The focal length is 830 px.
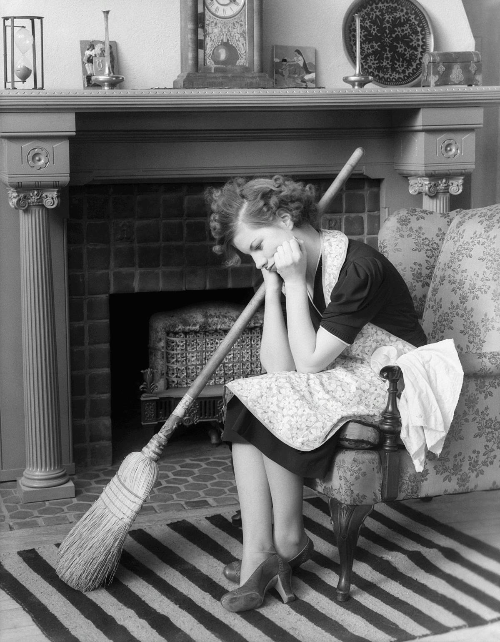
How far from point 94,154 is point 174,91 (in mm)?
379

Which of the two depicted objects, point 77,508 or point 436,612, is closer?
point 436,612

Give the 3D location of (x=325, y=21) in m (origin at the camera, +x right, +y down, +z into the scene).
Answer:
(0.25, -1.01, 2.80)

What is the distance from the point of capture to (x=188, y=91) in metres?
2.51

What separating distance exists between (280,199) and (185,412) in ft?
2.16

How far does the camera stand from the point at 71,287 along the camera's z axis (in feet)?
9.32

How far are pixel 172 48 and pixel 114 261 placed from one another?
732 mm

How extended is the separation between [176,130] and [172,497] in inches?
47.1

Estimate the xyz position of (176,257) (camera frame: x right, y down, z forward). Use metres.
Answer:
(-0.26, -0.23, 2.93)

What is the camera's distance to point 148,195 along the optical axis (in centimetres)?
286

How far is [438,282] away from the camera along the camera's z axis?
236 centimetres

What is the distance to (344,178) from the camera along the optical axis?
2.44 metres

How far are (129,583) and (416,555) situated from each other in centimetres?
75

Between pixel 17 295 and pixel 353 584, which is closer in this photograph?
pixel 353 584

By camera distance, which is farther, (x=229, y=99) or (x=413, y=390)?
(x=229, y=99)

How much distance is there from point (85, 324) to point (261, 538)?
1.21 metres

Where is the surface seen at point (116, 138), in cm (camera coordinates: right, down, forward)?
(-44, -59, 271)

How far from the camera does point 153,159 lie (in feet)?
9.06

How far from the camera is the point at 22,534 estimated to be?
2396 millimetres

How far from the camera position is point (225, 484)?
2795mm

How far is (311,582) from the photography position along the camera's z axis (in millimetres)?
2068
